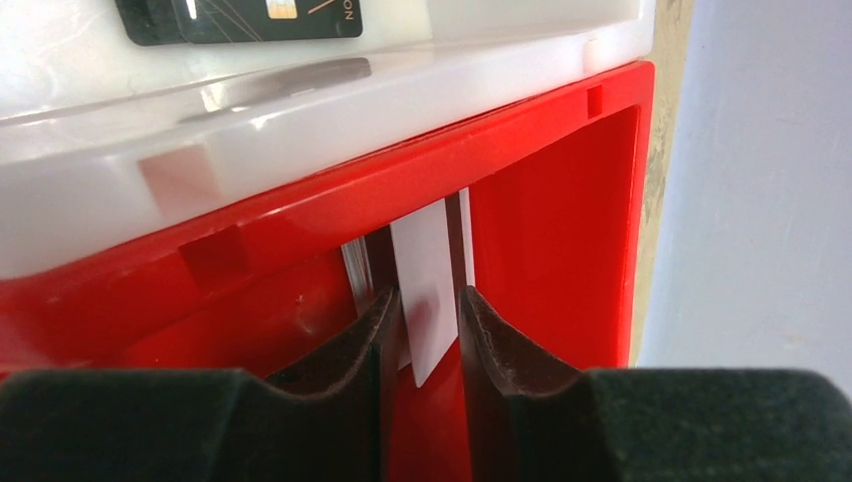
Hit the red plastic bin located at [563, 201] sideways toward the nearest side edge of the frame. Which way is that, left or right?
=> Right.
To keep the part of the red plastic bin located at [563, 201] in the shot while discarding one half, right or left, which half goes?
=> Left.
